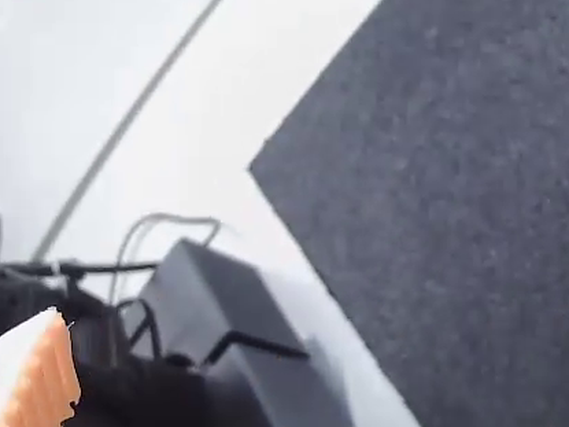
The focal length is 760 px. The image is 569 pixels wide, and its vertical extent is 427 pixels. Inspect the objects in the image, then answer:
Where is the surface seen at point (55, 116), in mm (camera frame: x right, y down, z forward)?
(-334, -140, 1040)

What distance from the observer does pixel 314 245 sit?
552 mm

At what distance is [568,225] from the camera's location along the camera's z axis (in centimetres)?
40.6

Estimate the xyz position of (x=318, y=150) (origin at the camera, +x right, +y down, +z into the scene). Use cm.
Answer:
(2.6, -4.9, 58.7)

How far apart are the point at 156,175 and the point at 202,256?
230mm

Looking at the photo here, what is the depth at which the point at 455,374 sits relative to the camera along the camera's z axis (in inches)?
16.72

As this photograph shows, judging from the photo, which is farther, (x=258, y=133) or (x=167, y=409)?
(x=258, y=133)

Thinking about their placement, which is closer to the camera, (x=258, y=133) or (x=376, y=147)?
(x=376, y=147)

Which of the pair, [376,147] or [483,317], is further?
[376,147]

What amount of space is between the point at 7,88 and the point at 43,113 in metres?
0.269

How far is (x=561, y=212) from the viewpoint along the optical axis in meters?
0.413

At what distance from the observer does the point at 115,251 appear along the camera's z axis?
0.763m

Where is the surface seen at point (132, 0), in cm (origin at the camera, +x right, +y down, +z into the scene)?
(-21.8, -29.8, 100.6)

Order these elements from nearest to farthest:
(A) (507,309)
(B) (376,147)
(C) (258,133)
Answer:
1. (A) (507,309)
2. (B) (376,147)
3. (C) (258,133)

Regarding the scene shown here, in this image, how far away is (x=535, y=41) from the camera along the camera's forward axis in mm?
469

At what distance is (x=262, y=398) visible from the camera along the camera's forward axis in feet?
1.442

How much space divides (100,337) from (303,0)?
1.291ft

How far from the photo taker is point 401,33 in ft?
1.863

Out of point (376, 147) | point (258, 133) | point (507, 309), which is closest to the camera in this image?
point (507, 309)

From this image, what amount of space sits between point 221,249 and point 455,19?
270mm

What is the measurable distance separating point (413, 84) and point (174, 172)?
28.7cm

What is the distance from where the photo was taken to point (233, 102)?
70.7 centimetres

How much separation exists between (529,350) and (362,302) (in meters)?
0.134
